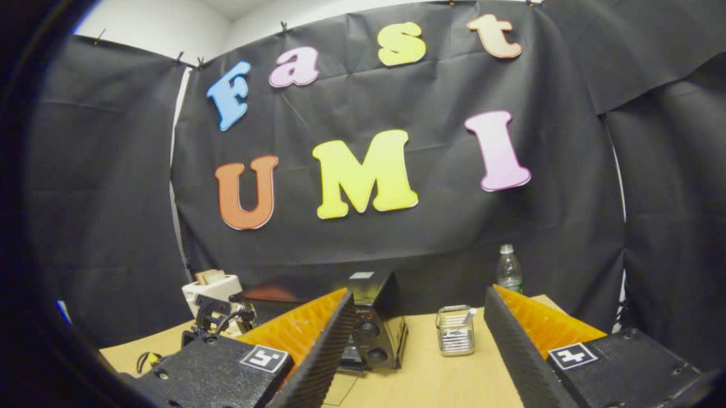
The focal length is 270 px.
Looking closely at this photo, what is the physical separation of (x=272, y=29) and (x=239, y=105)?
68.5 centimetres

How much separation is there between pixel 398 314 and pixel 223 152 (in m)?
1.012

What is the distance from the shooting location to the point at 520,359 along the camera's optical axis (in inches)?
2.96

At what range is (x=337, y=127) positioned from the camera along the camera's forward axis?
95.6 cm

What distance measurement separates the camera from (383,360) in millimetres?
435

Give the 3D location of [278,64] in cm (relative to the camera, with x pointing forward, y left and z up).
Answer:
(102.9, 42.9, 71.3)

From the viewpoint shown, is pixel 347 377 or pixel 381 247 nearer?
pixel 347 377

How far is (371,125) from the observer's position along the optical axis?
3.083 ft

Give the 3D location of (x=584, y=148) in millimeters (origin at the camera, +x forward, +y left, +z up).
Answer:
(663, -761, 214)

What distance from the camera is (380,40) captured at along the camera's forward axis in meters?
0.946

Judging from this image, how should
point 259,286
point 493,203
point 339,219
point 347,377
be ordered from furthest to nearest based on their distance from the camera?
point 339,219 > point 493,203 > point 259,286 > point 347,377

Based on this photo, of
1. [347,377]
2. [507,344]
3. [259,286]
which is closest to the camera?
[507,344]

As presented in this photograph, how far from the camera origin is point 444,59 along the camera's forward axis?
2.826 feet

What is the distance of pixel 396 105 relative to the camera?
917 millimetres

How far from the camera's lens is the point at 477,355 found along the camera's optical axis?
431mm

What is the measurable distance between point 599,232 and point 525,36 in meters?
0.966

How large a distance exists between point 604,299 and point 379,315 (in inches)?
34.98

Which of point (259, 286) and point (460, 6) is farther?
point (460, 6)

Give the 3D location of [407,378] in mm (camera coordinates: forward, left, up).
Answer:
(404, -63, -388)

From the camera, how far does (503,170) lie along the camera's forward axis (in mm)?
772

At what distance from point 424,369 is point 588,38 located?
1297 mm

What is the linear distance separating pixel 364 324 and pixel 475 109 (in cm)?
84.3
